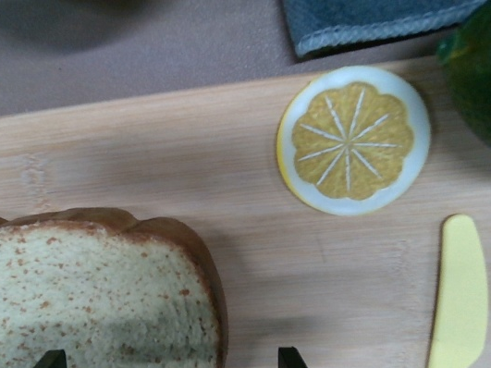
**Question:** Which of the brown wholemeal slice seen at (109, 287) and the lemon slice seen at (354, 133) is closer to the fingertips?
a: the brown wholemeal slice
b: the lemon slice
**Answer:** a: the brown wholemeal slice

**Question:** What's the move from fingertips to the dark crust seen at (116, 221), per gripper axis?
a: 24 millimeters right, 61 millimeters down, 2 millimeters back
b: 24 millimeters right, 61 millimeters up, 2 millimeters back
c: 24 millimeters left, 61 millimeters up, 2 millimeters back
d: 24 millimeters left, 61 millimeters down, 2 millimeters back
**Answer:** c: 24 millimeters left, 61 millimeters up, 2 millimeters back

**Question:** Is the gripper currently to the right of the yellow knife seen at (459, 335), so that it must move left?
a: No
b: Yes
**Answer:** a: No

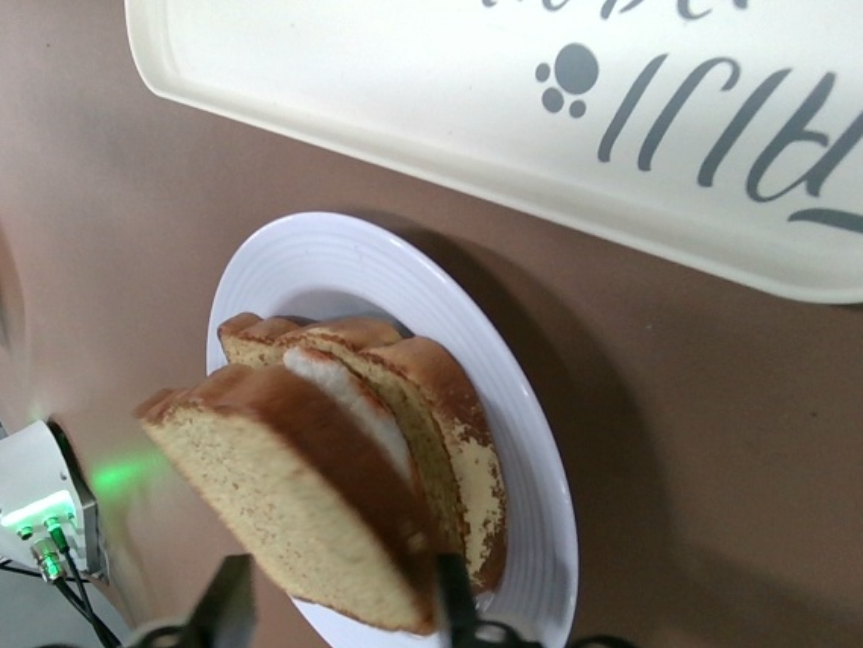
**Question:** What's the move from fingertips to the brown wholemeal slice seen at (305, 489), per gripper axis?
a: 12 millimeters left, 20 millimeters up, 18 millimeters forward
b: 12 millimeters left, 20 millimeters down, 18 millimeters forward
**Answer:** a: 12 millimeters left, 20 millimeters up, 18 millimeters forward

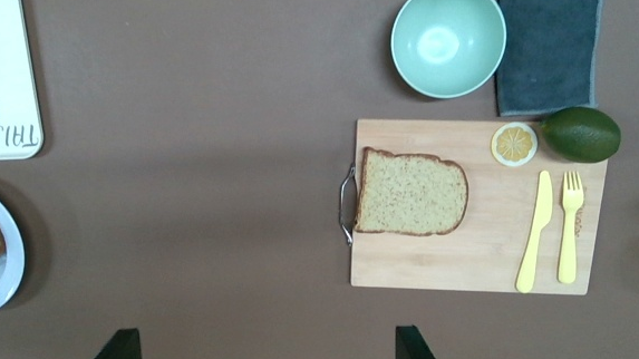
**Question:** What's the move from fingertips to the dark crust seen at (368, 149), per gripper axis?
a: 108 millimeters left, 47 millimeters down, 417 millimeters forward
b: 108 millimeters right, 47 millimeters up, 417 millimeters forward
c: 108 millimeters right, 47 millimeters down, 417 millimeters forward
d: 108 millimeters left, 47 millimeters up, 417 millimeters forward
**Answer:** b: 108 millimeters right, 47 millimeters up, 417 millimeters forward

